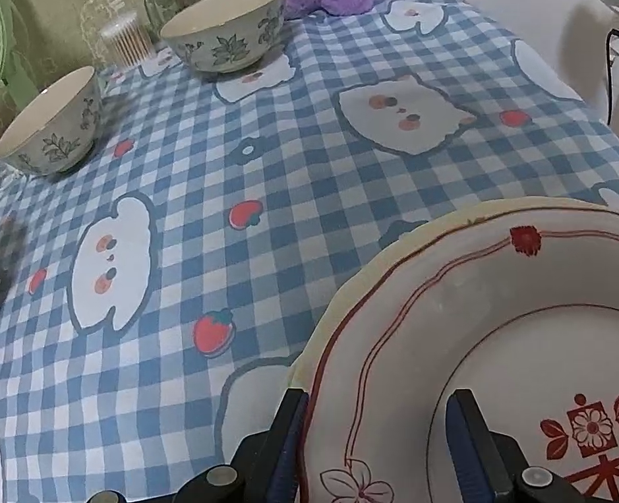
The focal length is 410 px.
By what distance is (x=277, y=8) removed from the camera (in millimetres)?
311

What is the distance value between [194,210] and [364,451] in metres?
0.203

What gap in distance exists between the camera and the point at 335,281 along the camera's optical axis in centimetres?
20.0

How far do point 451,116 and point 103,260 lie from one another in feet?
0.851

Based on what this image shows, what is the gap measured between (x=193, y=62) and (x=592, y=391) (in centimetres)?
37.4

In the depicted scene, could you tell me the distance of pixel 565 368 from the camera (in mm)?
118

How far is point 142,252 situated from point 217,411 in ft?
0.408

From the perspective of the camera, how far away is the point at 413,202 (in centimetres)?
21.9

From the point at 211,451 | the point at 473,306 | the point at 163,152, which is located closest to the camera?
the point at 473,306

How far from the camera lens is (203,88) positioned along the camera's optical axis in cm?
36.8

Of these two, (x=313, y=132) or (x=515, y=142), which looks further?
(x=313, y=132)

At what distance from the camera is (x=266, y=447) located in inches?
3.39

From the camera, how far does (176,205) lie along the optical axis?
26.9 centimetres

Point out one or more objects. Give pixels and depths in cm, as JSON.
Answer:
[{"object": "small swab pot", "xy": [126, 39], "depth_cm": 42.6}]

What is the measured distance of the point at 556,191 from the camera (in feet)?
0.660

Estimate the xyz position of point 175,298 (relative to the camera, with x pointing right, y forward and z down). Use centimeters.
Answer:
(-7.7, 22.2, 2.5)

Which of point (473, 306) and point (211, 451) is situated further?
point (211, 451)

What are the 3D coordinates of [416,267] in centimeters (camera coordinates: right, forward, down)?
(3.4, 12.7, 0.5)
